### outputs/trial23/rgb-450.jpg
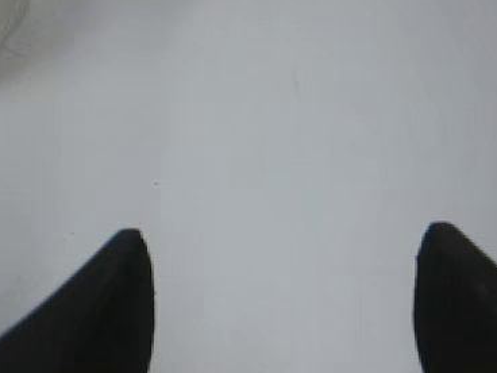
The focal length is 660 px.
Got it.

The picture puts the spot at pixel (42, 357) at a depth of 3 inches.
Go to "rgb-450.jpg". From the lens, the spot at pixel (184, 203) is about 14 inches away.
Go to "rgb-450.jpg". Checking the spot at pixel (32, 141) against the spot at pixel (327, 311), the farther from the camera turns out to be the spot at pixel (32, 141).
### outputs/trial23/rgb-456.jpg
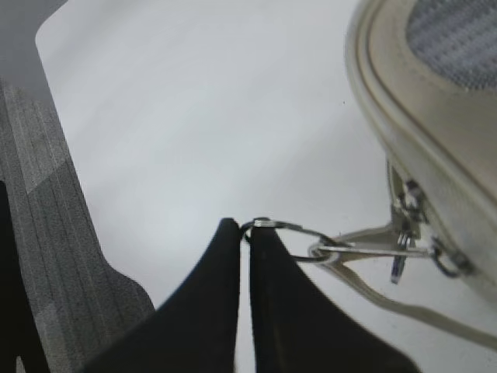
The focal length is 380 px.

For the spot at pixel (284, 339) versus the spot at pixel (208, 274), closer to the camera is the spot at pixel (284, 339).
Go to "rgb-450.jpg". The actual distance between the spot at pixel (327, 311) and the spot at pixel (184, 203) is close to 4 inches.
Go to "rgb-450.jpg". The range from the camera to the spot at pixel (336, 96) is 15 inches.
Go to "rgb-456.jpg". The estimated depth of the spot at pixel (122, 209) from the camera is 10 inches.
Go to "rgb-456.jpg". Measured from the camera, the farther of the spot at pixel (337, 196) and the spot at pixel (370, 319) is the spot at pixel (337, 196).
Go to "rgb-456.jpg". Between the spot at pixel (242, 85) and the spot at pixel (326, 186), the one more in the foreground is the spot at pixel (326, 186).
